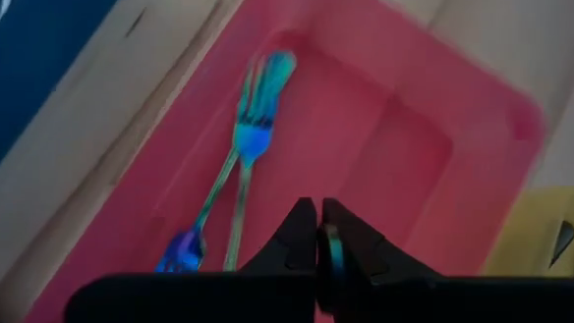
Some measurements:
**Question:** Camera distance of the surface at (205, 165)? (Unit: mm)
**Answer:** About 215 mm

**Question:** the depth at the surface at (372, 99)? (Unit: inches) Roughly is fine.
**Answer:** About 9 in

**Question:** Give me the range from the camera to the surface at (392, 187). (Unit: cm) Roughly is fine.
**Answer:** About 23 cm

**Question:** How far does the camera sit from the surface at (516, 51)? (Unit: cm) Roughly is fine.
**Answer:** About 25 cm

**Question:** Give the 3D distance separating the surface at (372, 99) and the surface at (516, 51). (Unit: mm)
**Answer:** About 134 mm

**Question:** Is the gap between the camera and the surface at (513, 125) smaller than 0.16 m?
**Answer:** Nope

